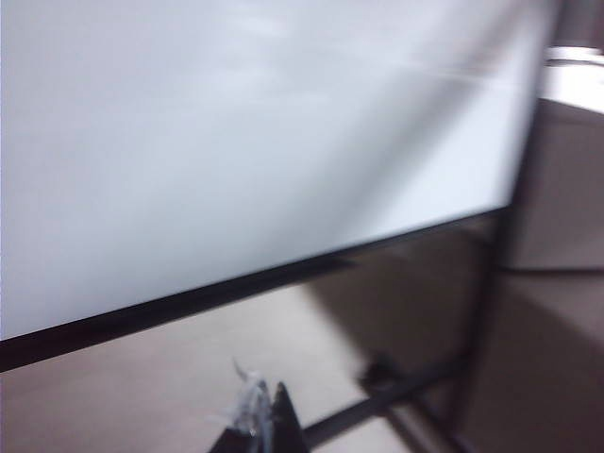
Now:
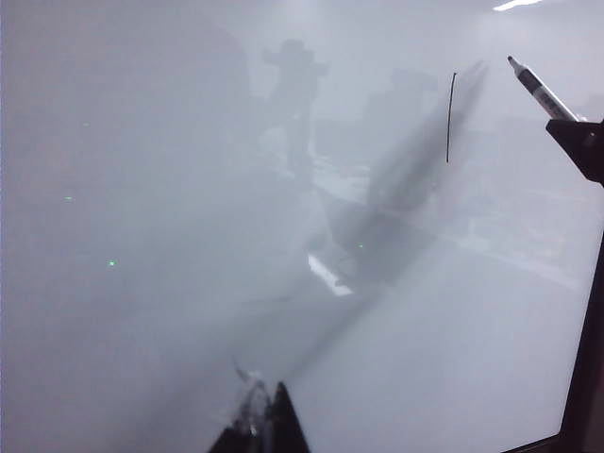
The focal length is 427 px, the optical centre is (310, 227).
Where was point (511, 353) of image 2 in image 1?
[460, 98]
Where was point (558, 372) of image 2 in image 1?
[505, 130]
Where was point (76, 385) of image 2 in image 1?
out of view
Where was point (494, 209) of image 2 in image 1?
out of view
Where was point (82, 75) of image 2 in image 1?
out of view
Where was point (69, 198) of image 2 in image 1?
out of view
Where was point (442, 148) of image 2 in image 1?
out of view
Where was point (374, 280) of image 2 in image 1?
out of view
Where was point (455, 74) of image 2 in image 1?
out of view
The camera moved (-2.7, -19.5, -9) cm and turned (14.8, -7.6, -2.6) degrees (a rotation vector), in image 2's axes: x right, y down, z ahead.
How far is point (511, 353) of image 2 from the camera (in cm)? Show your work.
In image 1: (460, 98)
Lens distortion: small
Corrected for the turn = (460, 98) rotated by (-14.8, 7.6, 2.6) degrees = (523, 216)
Disparity in y = 216 − 353 = -137 px
Pixels from centre = 216 − 227 = -11 px
Depth = (focal length × move down − pixels from centre × move ahead) / disparity = (427 × (-19.5) − (-11) × (-9)) / (-137) = (-8326.5 − 99) / (-137) = -8425.5 / (-137) = 61.5 cm
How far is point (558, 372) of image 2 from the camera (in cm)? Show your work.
In image 1: (505, 130)
Lens distortion: small
Corrected for the turn = (505, 130) rotated by (-14.8, 7.6, 2.6) degrees = (575, 250)
Disparity in y = 250 − 372 = -122 px
Pixels from centre = 250 − 227 = 23 px
Depth = (focal length × move down − pixels from centre × move ahead) / disparity = (427 × (-19.5) − 23 × (-9)) / (-122) = (-8326.5 − (-207)) / (-122) = -8119.5 / (-122) = 66.6 cm
